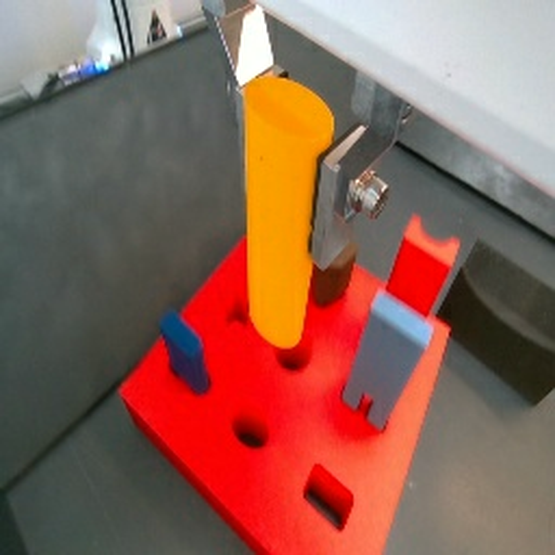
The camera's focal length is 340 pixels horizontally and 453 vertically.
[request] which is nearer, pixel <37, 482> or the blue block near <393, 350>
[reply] The blue block near <393, 350>.
